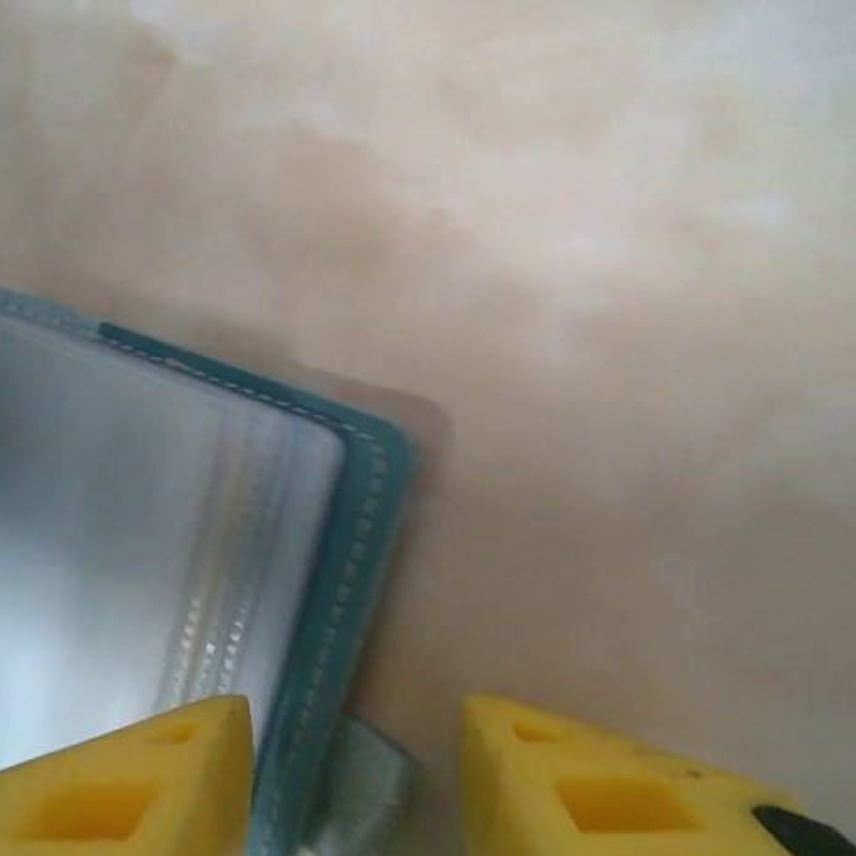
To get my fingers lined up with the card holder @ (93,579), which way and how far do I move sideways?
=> 4.0 cm to the left
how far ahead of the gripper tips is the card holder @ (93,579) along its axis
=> 2.3 cm
